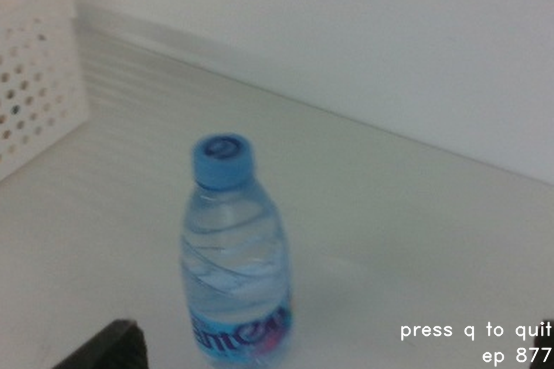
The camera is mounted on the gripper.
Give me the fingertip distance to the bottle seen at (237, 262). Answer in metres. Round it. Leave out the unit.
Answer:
0.23
